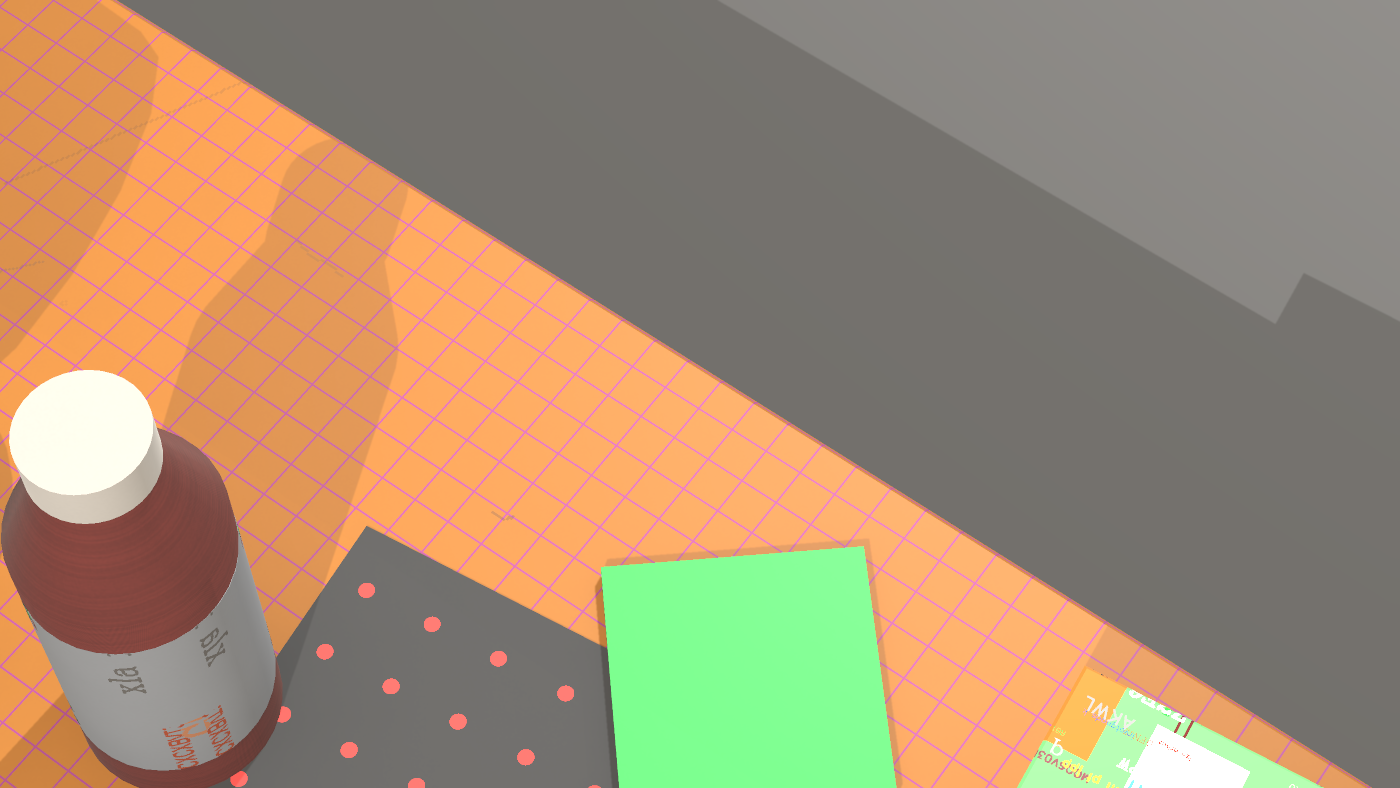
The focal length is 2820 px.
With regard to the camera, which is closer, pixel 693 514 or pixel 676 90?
pixel 693 514

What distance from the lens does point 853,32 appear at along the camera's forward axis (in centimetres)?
109.8

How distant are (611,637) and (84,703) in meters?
0.134

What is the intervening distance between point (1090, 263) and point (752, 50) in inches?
6.48

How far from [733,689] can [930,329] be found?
0.543m

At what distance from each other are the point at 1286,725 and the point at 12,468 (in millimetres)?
731

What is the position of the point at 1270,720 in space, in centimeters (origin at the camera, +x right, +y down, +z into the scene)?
(26.5, 15.2, 130.8)

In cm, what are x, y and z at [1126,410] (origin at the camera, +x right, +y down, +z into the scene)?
(17.9, 0.7, 118.2)

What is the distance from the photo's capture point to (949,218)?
1.156 meters

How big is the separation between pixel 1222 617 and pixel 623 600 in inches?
23.67

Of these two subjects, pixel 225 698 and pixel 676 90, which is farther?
pixel 676 90

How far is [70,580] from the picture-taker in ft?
1.992

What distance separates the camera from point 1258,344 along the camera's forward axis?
1.085m

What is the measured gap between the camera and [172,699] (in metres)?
0.651

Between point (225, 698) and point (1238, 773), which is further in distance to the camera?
point (225, 698)

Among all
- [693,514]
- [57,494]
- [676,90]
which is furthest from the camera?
[676,90]

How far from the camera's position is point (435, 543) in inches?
28.87

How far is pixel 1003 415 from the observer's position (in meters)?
1.250

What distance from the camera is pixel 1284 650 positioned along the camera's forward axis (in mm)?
1251

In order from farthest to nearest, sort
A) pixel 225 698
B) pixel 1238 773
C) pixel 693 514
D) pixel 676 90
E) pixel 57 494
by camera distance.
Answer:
pixel 676 90
pixel 693 514
pixel 225 698
pixel 1238 773
pixel 57 494

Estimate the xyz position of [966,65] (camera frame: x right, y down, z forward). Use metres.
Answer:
(0.101, -0.124, 1.068)

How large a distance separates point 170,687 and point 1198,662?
0.754m

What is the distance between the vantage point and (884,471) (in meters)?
1.364
